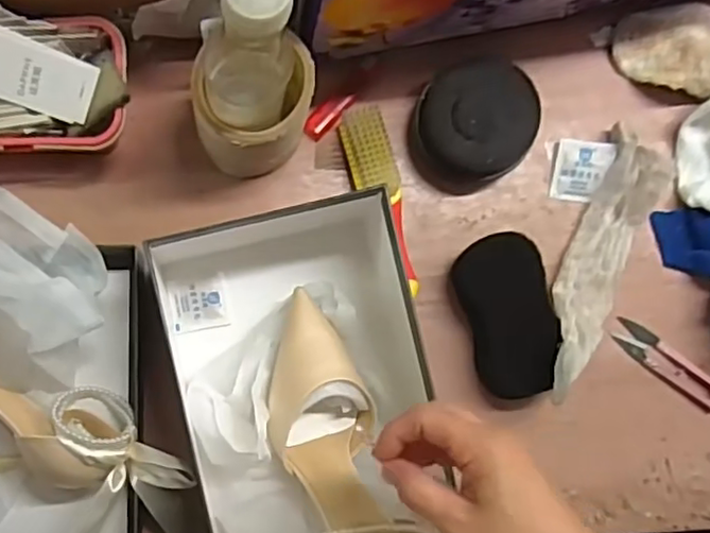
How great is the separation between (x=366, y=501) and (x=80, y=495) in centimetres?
22.8

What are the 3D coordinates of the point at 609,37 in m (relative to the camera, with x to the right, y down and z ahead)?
(0.192, -0.174, 0.643)

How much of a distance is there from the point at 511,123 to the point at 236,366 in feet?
0.938

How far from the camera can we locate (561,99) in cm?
64.8

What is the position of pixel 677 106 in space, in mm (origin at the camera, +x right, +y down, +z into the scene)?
(246, -117, 644)

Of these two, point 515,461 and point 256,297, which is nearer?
point 515,461

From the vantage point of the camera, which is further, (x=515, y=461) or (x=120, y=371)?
(x=120, y=371)

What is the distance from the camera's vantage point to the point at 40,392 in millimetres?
494

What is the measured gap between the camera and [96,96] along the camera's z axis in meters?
0.509

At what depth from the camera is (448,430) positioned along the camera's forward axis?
1.226 ft

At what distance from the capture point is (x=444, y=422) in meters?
0.376

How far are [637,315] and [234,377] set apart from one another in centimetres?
33.3

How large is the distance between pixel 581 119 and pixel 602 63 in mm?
45

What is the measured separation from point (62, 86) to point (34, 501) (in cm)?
33.3

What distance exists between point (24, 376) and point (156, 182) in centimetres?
19.7

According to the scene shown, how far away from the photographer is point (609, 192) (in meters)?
0.611

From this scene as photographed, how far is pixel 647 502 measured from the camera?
0.583 m

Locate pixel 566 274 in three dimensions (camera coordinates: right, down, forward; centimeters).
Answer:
(16.1, 1.4, 59.8)

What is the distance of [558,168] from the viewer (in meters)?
0.619

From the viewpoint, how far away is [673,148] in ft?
2.091
